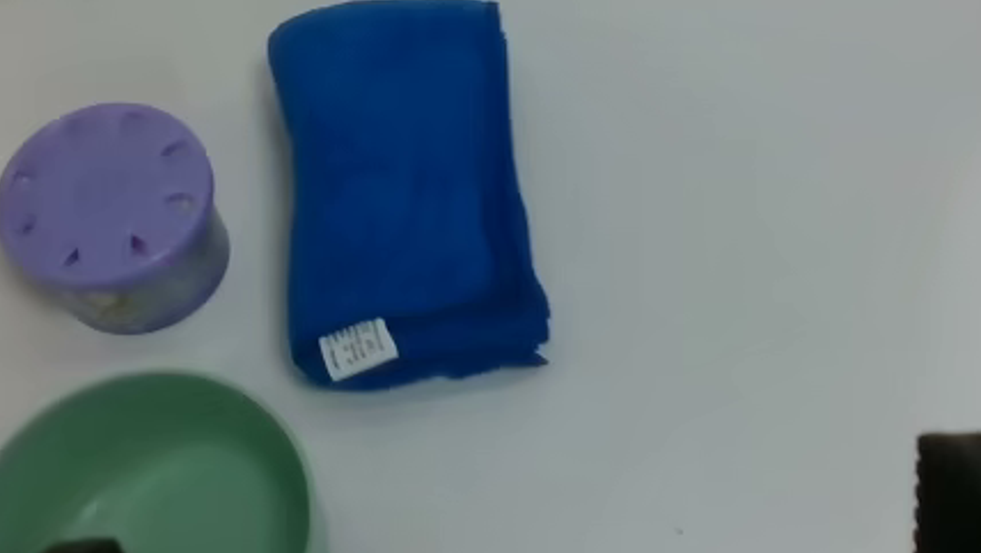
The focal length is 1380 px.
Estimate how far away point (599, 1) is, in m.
0.619
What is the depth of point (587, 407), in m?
0.518
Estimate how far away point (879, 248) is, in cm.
54.6
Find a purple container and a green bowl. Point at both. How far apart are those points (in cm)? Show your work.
Purple container: pixel (108, 219), depth ≈ 50.0 cm
Green bowl: pixel (138, 533), depth ≈ 49.3 cm
Gap in the image plane ≈ 11.3 cm
Depth gap = 50.0 - 49.3 = 0.7 cm
Total distance = √(gap in the image plane² + depth gap²) = √(11.3² + 0.7²) = 11.3 cm
